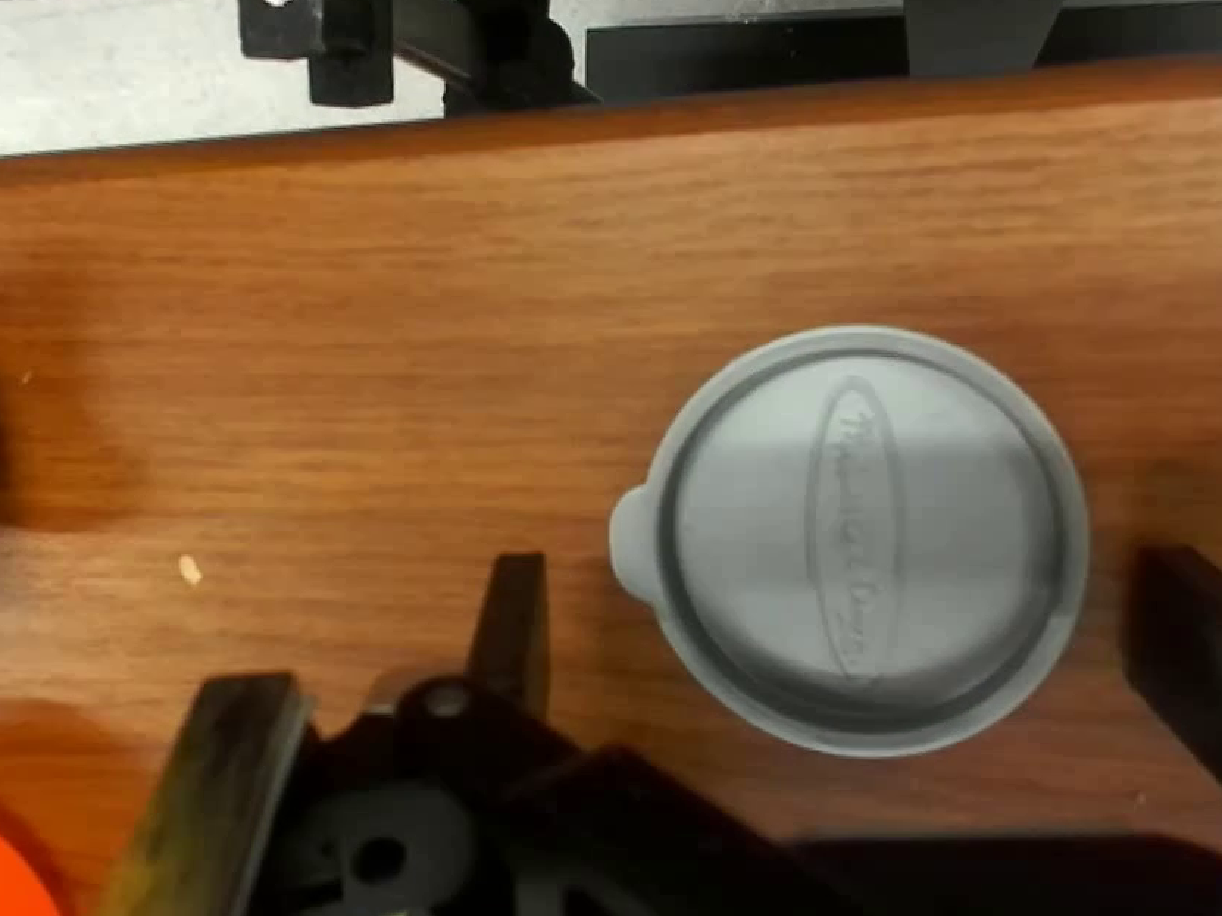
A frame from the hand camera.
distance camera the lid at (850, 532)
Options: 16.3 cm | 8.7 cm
16.3 cm
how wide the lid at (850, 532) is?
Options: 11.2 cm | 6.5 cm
6.5 cm
